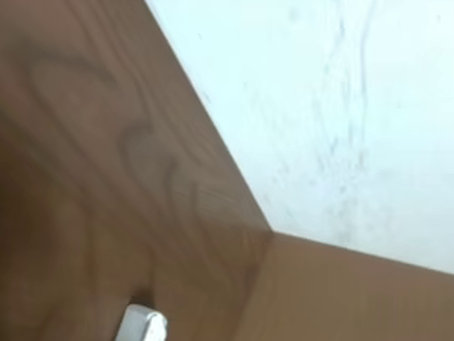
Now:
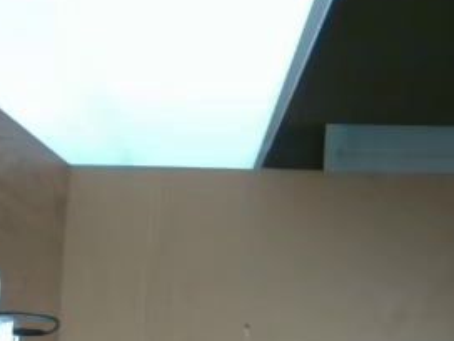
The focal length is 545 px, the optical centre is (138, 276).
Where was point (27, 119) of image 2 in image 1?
[248, 161]
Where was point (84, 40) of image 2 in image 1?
[371, 48]
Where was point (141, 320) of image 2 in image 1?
out of view
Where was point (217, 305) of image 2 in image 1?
out of view
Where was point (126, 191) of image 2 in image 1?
[331, 276]
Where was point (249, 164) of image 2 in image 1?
out of view
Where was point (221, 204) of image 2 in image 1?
[452, 321]
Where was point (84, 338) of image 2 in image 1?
out of view
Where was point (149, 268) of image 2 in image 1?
out of view
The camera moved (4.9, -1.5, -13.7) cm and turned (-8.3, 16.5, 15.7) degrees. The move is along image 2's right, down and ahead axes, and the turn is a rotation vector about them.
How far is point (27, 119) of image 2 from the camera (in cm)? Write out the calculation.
Same point in image 1: (248, 161)
Lens distortion: small
Corrected for the turn = (248, 161) rotated by (8.3, -16.5, -15.7) degrees = (45, 72)
Parallax in y = 72 - 119 = -47 px
Pixels from centre = 72 - 276 = -204 px
Depth = (focal length * move down - pixels from centre * move ahead) / parallax = (545 * (-1.5) - (-204) * (-13.7)) / (-47) = (-817.5 - 2794.8) / (-47) = -3612.3 / (-47) = 76.9 cm
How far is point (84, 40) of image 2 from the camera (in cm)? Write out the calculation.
Same point in image 1: (371, 48)
Lens distortion: small
Corrected for the turn = (371, 48) rotated by (8.3, -16.5, -15.7) degrees = (134, -69)
Parallax in y = -69 - 40 = -109 px
Pixels from centre = -69 - 276 = -345 px
Depth = (focal length * move down - pixels from centre * move ahead) / parallax = (545 * (-1.5) - (-345) * (-13.7)) / (-109) = (-817.5 - 4726.5) / (-109) = -5544 / (-109) = 50.9 cm
